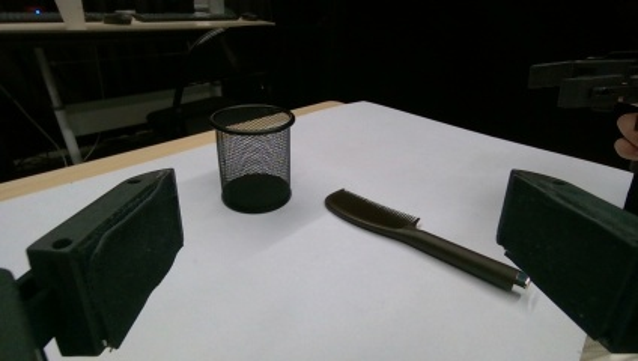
estimated depth of the comb at pixel (420, 239) = 0.319 m.
depth to the cup at pixel (252, 158) = 0.331 m.
pixel (97, 23) observed depth = 1.154 m.
pixel (127, 27) z-depth = 1.104 m.
